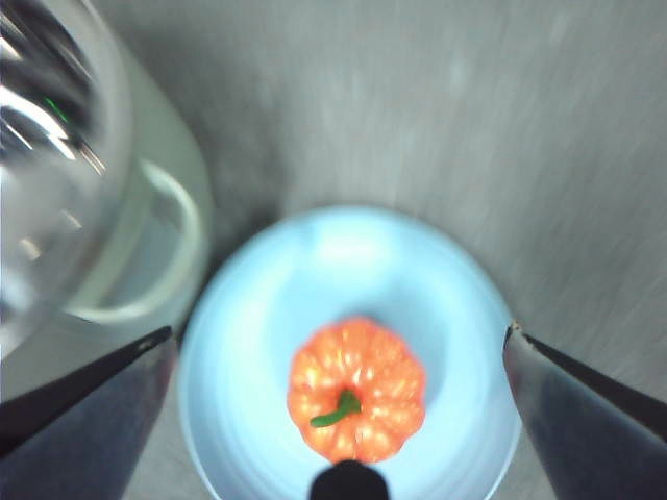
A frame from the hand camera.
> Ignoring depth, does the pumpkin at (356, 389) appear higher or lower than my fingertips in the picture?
In the picture, the pumpkin at (356, 389) appears lower than the fingertips.
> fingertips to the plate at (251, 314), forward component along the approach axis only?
15.7 cm in the pointing direction.
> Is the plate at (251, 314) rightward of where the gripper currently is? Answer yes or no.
no
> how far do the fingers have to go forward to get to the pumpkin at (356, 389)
The pumpkin at (356, 389) is 8.4 cm ahead.
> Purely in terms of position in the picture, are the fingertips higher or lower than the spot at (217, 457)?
The fingertips are higher in the picture.
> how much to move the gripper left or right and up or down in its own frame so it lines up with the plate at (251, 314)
It's 5.9 cm left and 7.9 cm down in the gripper's frame.
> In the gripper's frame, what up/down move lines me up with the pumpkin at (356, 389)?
You'd move 8.3 cm down.
